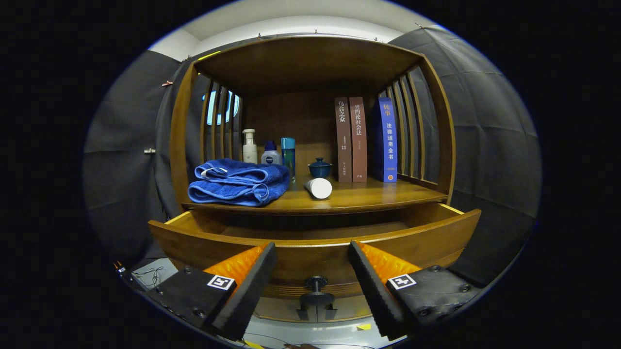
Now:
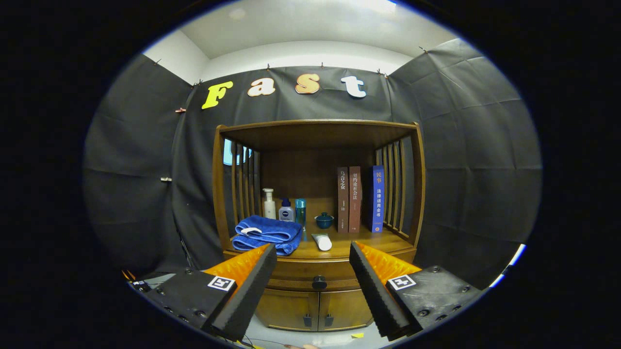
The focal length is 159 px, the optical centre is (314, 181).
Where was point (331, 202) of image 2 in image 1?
[328, 149]
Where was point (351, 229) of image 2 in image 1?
[356, 177]
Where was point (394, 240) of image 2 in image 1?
[415, 190]
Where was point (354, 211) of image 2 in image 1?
[359, 152]
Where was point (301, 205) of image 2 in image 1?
[288, 145]
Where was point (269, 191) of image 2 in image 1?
[250, 131]
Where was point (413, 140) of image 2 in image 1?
[424, 71]
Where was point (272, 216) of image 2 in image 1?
[252, 162]
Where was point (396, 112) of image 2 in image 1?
hidden
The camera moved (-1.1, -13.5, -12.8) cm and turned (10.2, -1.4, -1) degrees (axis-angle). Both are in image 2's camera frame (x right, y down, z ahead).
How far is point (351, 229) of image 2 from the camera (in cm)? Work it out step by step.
Same point in image 1: (356, 177)
Lens distortion: too large to triangulate
Estimated depth ~ 53.6 cm
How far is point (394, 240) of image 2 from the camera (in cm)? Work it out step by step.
Same point in image 1: (415, 190)
Lens distortion: too large to triangulate
Estimated depth ~ 41.5 cm
